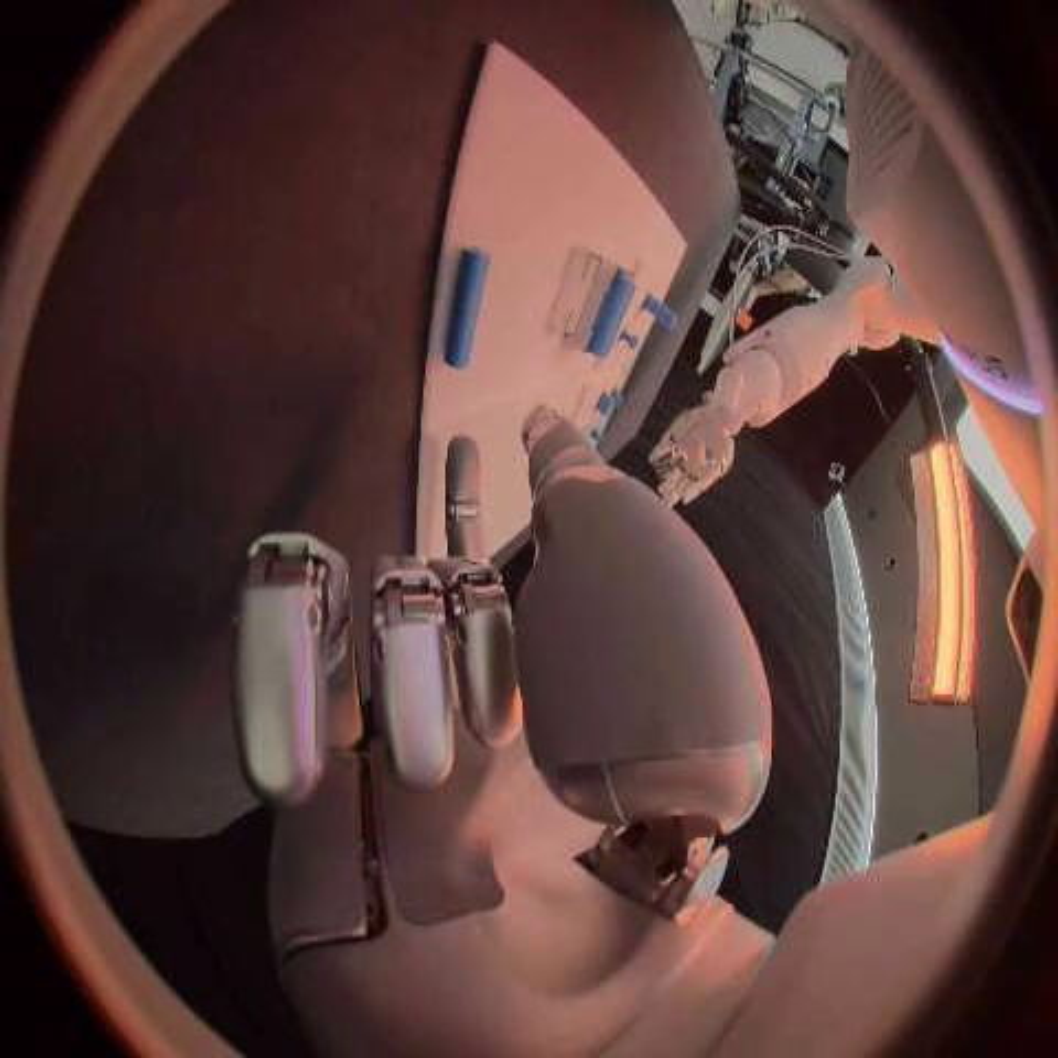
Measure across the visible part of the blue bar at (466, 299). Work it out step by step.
Actual size ≈ 4.8 cm
Edge pixels: (454, 366), (476, 249)
Size in the image = sqrt((476 - 454)^2 + (366 - 249)^2) = 119 px
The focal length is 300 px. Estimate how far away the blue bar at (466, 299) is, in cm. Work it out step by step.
Distance from the camera = focal length * actual size / size in the image = 300 * 4.8 / 119 = 12.1 cm
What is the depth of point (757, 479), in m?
1.706
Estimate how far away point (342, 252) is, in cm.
8.3
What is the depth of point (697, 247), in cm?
34.5
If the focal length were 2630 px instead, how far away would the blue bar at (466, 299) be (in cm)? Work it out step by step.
Distance from the camera = focal length * actual size / size in the image = 2630 * 4.8 / 119 = 106.1 cm
